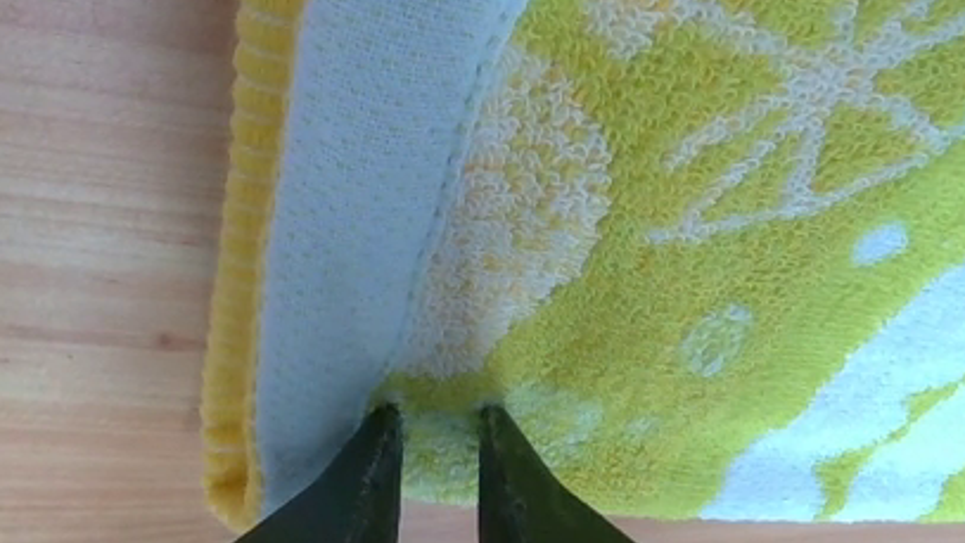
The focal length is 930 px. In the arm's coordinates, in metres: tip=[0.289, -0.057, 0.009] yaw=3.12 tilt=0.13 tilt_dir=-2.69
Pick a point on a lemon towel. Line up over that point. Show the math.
Lemon towel: pixel (762, 171)
Going straight down, the gripper lands at: (435, 430)
Offset right in the image ≈ 0.039 m
Offset up in the image ≈ 0.052 m
Image right, in the arm's axes = (cos(yaw), sin(yaw)) = (cos(3.12), sin(3.12)) = (-1.000, 0.022)
Image up, in the arm's axes = (-sin(yaw), cos(yaw)) = (-0.022, -1.000)
Move = offset right · image right + offset up · image up = 0.039 · (-1.000, 0.022) + 0.052 · (-0.022, -1.000) = (-0.040, -0.051) m
New position = tip + move = (0.289, -0.057) + (-0.040, -0.051) = (0.249, -0.108) m
Length of the move = √((-0.040)² + (-0.051)²) = 0.065 m
Lined up already (within 0.02 m)? 0.065 ≥ 0.02, so no
